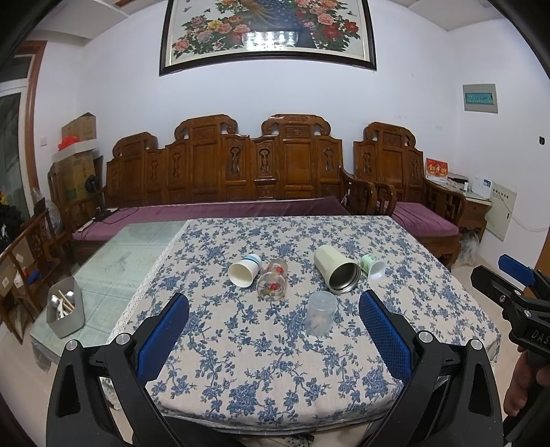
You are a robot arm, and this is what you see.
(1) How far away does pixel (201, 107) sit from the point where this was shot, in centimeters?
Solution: About 139.6 cm.
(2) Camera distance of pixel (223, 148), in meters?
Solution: Depth: 1.492 m.
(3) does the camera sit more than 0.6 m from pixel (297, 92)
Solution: yep
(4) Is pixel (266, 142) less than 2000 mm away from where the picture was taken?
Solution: yep
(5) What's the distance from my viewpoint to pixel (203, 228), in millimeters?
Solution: Pixel (203, 228) sits about 861 mm away.
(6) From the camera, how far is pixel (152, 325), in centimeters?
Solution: Maybe 7.3 cm.
